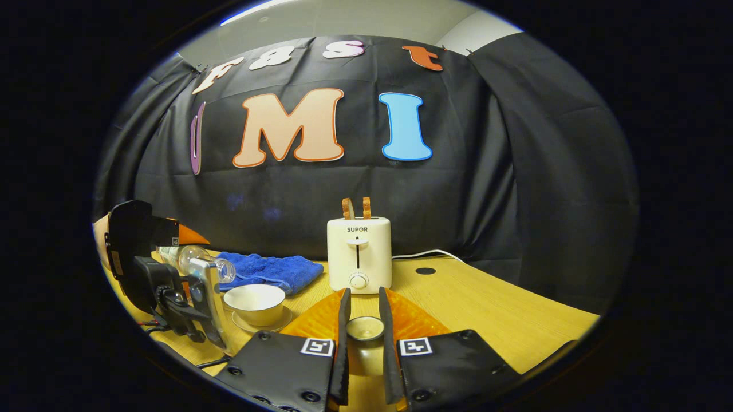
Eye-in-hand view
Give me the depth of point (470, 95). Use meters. 0.560
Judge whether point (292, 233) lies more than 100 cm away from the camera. no
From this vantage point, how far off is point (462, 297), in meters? 0.288
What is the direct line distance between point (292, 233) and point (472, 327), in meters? 0.566
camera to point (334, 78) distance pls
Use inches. 21.0
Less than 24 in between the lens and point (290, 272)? yes
